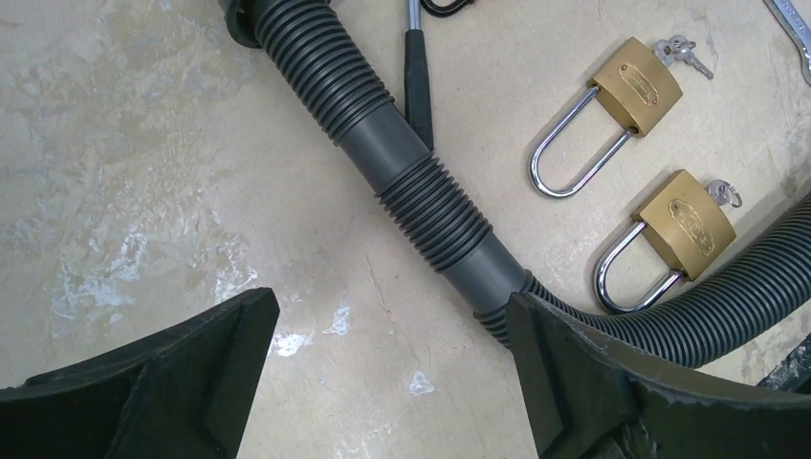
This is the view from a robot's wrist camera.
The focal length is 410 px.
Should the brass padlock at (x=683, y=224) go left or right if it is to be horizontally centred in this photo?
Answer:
Left.
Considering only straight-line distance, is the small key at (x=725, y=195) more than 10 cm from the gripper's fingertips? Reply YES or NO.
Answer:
YES.
